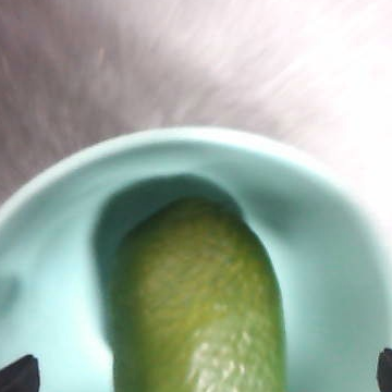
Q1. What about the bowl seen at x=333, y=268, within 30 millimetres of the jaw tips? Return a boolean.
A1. false

